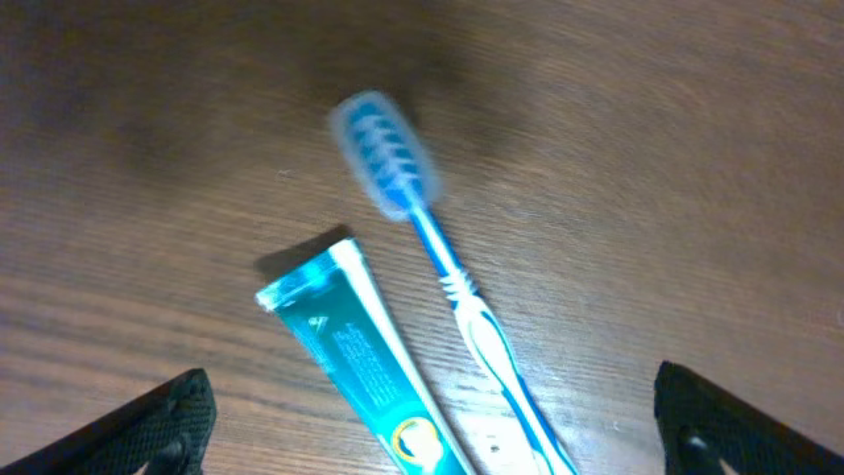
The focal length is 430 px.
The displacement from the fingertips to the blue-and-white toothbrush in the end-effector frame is 0.9 cm left, 4.2 cm up and 4.6 cm forward.
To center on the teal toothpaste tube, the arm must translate left.
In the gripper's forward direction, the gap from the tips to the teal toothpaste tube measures 4.5 cm.
